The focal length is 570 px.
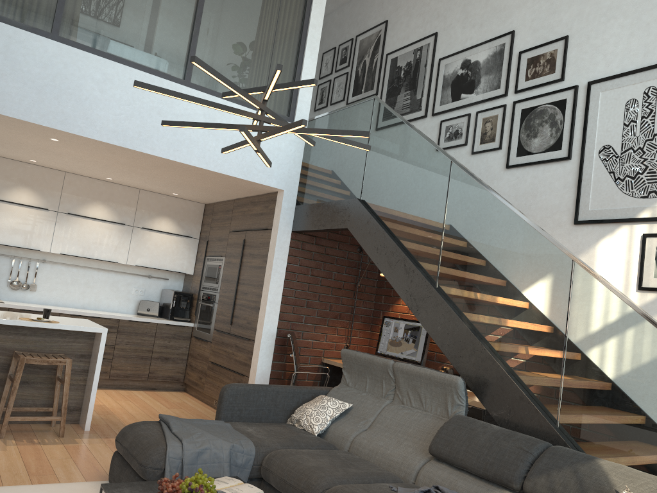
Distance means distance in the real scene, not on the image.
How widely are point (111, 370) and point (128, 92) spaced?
10.9 feet

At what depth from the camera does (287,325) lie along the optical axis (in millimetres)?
5808

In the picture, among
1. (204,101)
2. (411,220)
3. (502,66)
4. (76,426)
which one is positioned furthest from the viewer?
(502,66)

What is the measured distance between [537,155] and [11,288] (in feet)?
18.9

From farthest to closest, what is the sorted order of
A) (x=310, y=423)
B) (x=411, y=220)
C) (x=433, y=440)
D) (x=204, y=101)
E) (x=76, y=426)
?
(x=76, y=426), (x=411, y=220), (x=310, y=423), (x=433, y=440), (x=204, y=101)

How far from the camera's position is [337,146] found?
5.50 metres

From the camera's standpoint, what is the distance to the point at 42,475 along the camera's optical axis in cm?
358

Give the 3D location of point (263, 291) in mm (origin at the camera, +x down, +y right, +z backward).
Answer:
(453, -662, -5781)

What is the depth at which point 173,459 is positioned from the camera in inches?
123

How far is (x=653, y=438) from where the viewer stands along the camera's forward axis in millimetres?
2733

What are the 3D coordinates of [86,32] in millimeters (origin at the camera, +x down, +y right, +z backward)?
(-1797, -2034, -4779)

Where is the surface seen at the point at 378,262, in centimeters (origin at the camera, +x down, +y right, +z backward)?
(13, 41, -460)

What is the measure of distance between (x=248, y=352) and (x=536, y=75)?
3814 mm

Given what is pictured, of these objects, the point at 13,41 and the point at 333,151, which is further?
the point at 333,151

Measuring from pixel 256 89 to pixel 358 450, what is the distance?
2.36m

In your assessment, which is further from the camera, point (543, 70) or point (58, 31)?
point (543, 70)

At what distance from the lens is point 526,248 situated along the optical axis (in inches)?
138

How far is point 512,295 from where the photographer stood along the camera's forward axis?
3.54 metres

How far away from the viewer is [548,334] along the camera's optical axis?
3.29 m

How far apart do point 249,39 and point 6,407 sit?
393 cm

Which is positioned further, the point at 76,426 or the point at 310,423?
the point at 76,426

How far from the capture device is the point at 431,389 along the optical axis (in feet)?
12.2

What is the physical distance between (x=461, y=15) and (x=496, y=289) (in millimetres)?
3689
